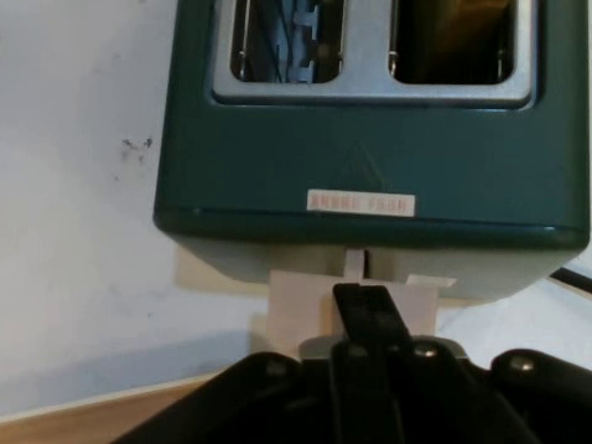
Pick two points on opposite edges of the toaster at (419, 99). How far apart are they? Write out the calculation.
True size ~ 12.3 cm
Endpoints: (167, 99), (587, 99)
Size in the image = 587 - 167 = 420 px
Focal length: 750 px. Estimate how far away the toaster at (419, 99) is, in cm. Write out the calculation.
Depth = focal length * true size / size in the image = 750 * 12.3 / 420 = 22.0 cm
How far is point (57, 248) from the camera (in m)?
0.400
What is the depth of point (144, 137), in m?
0.403
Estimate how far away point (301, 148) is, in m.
0.223
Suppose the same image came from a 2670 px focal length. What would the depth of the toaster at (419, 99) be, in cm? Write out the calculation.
Depth = focal length * true size / size in the image = 2670 * 12.3 / 420 = 78.2 cm
